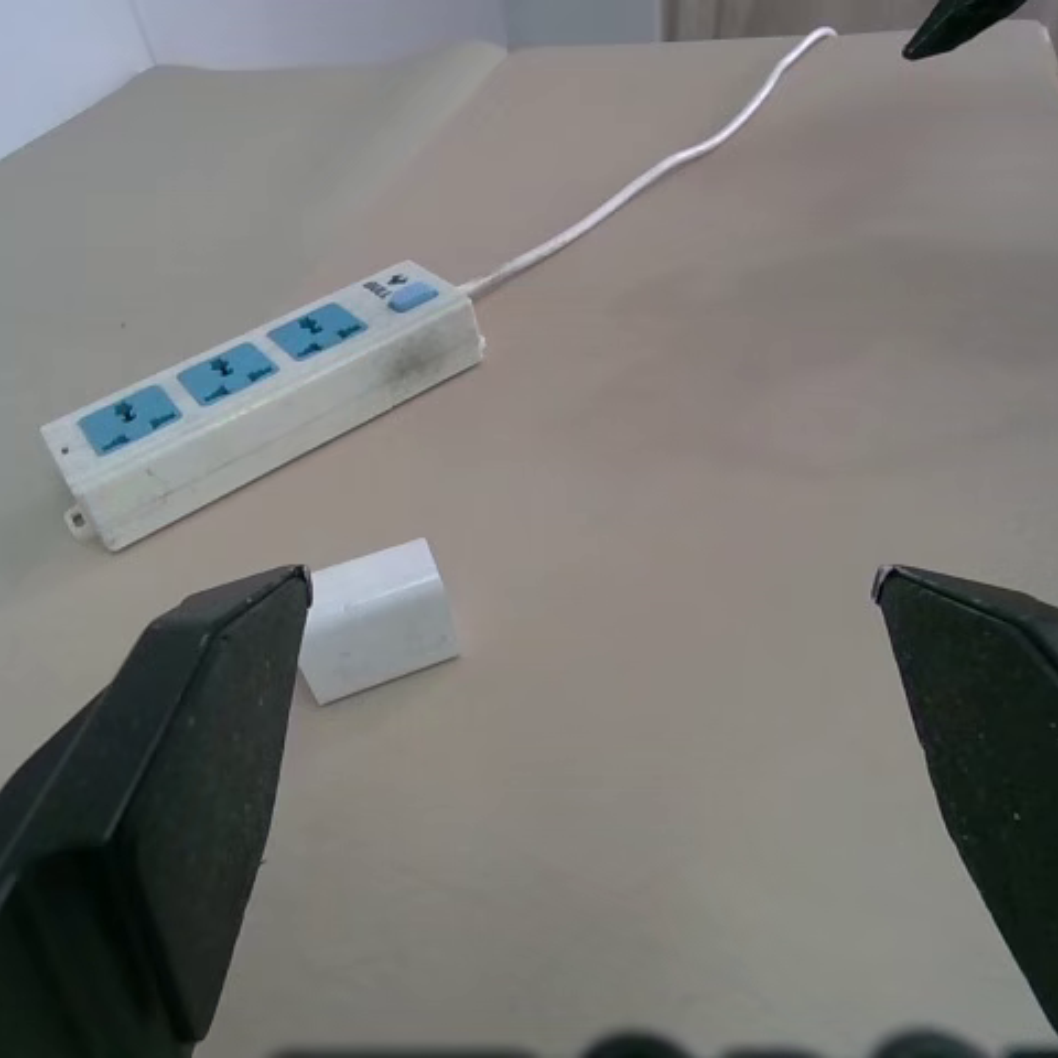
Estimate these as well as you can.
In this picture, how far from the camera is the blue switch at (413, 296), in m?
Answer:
0.36 m
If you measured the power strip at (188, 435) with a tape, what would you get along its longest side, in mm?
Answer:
168 mm
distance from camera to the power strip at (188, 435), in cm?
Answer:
32 cm
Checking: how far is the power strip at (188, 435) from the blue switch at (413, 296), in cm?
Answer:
11 cm
